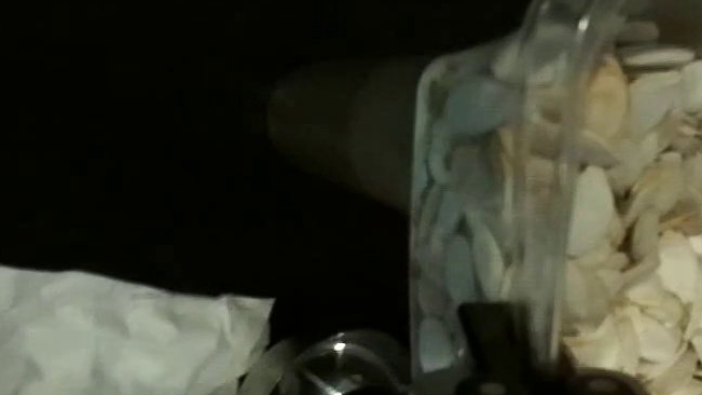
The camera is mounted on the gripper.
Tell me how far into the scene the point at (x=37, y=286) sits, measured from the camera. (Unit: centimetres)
about 36.6 centimetres
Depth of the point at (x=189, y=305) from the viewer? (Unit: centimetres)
about 41.5 centimetres
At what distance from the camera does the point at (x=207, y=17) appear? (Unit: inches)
about 16.0 inches
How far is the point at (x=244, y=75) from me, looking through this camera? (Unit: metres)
about 0.426 metres
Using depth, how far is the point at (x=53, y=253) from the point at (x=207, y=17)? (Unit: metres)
about 0.139 metres
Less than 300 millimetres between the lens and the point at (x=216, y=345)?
no
